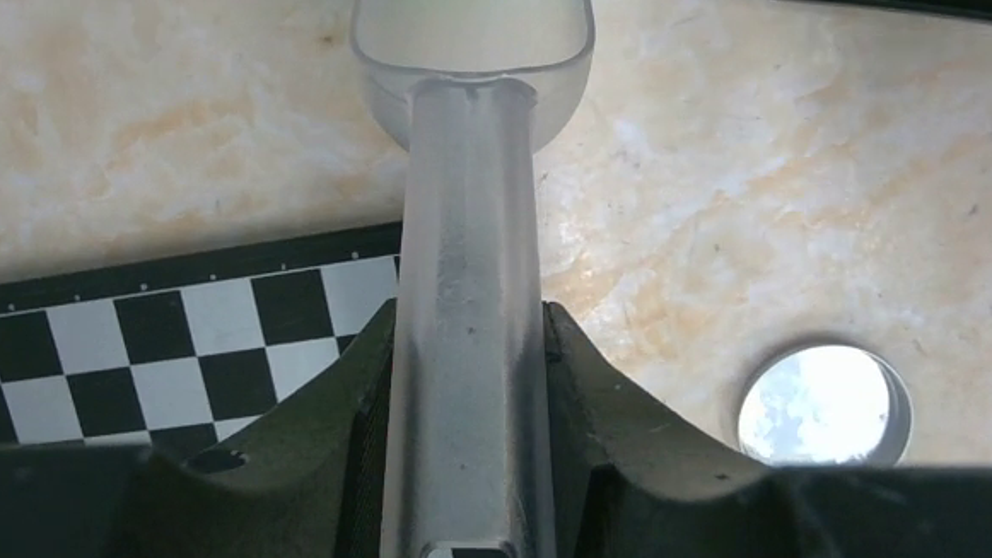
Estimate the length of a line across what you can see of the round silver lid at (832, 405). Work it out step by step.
True size ~ 8.5 cm
Endpoints: (741, 405), (910, 405)
Size in pixels = 910 - 741 = 169 px
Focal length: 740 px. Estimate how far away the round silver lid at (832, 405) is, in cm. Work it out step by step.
Distance from the camera = focal length * true size / size in pixels = 740 * 8.5 / 169 = 37.2 cm
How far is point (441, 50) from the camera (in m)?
0.134
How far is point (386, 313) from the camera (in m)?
0.139
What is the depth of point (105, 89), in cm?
36.2
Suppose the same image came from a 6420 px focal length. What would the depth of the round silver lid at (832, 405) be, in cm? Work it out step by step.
Distance from the camera = focal length * true size / size in pixels = 6420 * 8.5 / 169 = 322.9 cm
